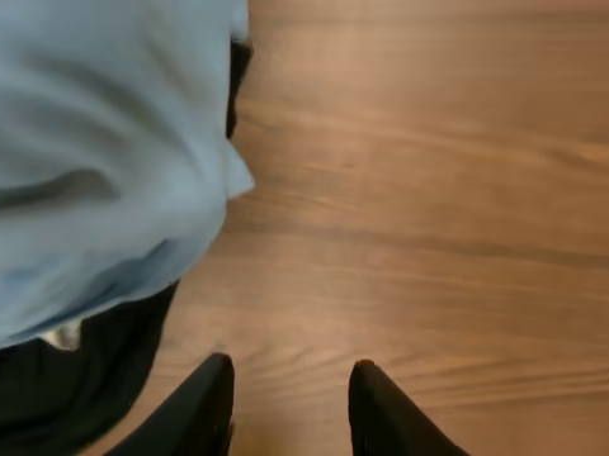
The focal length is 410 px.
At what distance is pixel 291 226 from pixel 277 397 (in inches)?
5.43

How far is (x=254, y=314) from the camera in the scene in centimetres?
27.9

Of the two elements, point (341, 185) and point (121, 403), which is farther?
point (121, 403)

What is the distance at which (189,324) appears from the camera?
0.908 ft

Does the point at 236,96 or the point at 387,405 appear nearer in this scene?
the point at 387,405

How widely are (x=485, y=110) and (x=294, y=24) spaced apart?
12.1 centimetres

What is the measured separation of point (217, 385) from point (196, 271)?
193 mm

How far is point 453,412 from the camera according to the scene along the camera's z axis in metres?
0.333

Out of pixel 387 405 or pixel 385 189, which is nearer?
pixel 387 405

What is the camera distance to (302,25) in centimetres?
21.7

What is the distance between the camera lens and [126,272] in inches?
8.55

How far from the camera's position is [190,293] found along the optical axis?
0.268 m

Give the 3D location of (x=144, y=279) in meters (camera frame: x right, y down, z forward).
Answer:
(-0.088, 0.028, 0.222)

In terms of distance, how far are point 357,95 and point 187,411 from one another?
204 mm

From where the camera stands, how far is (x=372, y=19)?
0.721 ft

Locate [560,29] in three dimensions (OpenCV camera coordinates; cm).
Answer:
(14.3, -11.1, 23.2)

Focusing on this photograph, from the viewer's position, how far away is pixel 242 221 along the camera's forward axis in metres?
0.253
